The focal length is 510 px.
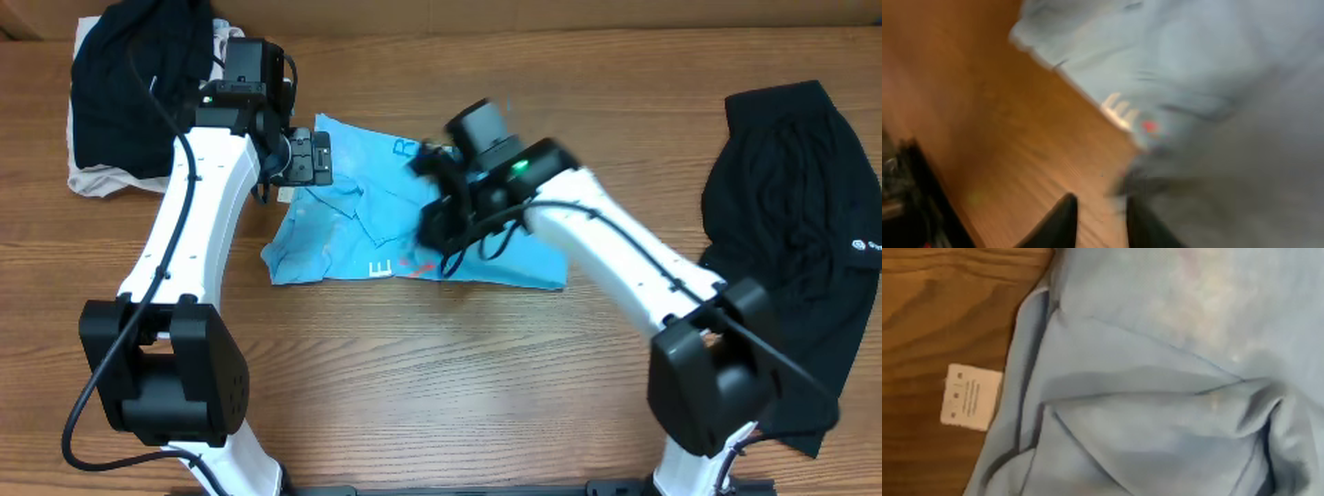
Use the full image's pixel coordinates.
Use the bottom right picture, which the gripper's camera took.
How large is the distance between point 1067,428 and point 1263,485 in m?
0.081

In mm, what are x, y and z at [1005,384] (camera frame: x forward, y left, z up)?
(220, 42, -5)

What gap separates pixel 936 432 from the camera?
218 mm

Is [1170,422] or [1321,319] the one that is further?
[1321,319]

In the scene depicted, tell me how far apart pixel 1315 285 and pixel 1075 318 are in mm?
100

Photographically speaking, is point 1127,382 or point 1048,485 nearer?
point 1048,485

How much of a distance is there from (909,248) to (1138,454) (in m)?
0.130

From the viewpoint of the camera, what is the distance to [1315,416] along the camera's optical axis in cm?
23.0

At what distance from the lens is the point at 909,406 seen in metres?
0.217

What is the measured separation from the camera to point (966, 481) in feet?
0.723

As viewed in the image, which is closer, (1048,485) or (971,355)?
(1048,485)

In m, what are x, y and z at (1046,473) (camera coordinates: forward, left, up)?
(0.199, 0.022, -0.040)

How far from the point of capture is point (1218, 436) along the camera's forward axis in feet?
0.690

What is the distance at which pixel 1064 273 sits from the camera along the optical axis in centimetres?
22.3

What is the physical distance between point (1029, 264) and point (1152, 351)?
2.53 inches

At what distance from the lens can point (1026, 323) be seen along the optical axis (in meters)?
0.221

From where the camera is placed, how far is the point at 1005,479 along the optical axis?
20.5 centimetres
